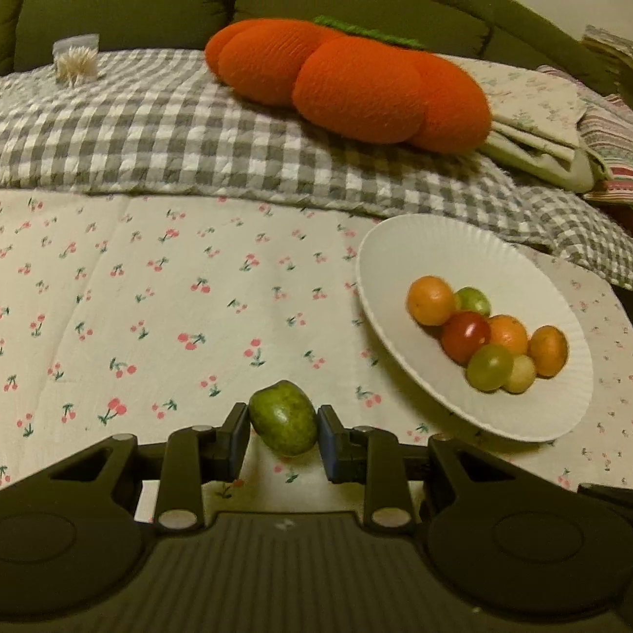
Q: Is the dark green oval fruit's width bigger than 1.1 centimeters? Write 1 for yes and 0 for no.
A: 1
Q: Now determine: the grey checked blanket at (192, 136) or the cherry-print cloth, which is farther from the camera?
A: grey checked blanket
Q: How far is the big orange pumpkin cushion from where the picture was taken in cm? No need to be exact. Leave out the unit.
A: 26
